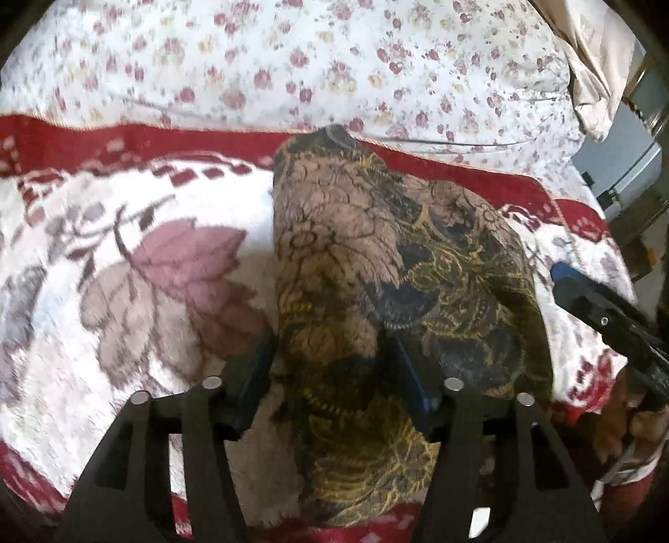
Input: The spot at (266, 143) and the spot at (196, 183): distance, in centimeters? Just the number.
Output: 12.5
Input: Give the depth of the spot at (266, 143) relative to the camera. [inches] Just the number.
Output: 11.7
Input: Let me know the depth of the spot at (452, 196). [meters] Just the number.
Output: 0.226
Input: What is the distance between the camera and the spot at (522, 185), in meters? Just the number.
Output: 0.425
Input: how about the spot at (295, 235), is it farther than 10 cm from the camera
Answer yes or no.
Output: Yes.
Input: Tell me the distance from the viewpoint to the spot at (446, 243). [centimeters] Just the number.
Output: 19.9
